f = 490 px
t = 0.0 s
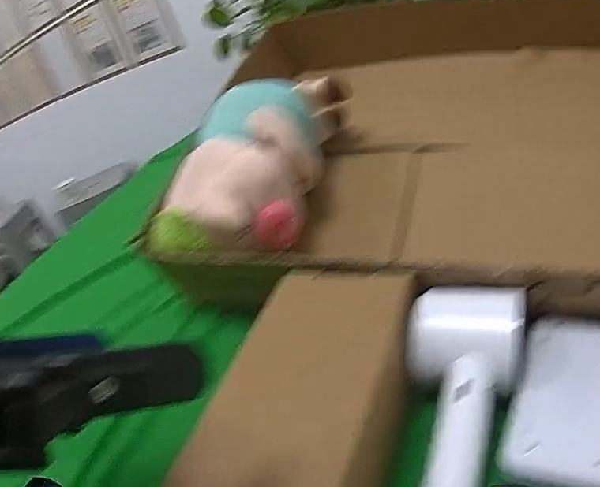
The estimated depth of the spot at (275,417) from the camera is 200 mm.
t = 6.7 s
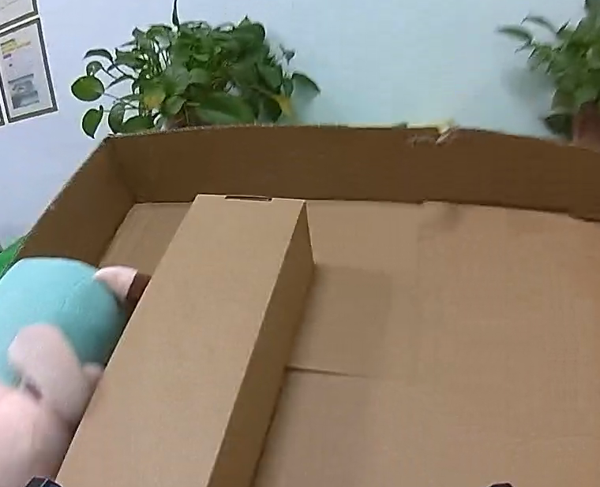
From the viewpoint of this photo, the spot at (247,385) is 242 mm away.
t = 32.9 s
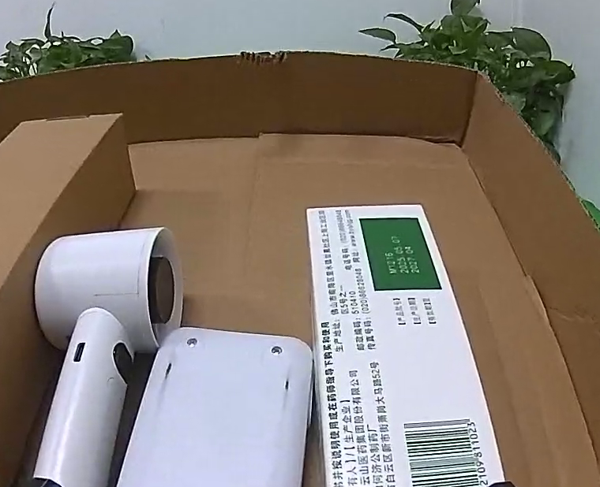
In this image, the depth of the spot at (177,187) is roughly 337 mm.
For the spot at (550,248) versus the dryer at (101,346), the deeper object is the spot at (550,248).
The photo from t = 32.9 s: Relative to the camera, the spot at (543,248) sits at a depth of 260 mm.
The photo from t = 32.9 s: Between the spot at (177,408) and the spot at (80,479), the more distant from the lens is the spot at (177,408).
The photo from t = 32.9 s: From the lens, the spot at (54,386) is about 210 mm away.
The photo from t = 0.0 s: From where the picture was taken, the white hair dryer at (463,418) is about 204 mm away.
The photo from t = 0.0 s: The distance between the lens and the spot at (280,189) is 355 mm.
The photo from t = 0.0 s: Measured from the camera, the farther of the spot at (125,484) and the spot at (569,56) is the spot at (569,56).
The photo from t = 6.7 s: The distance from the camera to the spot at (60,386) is 221 mm.
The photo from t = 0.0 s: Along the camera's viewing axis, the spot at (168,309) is 407 mm out.
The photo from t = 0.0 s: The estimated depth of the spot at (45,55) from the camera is 1743 mm.
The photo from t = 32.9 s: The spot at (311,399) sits 189 mm from the camera.
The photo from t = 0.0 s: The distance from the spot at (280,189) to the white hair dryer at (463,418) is 212 mm.
